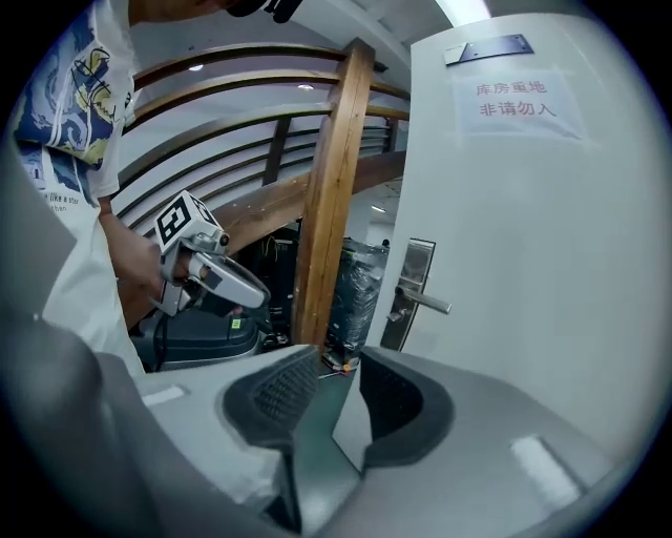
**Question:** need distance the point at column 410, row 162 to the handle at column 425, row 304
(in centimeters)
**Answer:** ~38.7 cm

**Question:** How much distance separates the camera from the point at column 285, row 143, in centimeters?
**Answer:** I'd estimate 163.2 cm.

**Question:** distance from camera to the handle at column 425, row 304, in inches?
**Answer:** 11.8 in, roughly.

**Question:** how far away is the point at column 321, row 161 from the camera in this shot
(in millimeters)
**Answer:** Maybe 608 mm.

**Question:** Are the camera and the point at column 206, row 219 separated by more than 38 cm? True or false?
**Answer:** false

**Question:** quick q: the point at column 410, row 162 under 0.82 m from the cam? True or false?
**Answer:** true

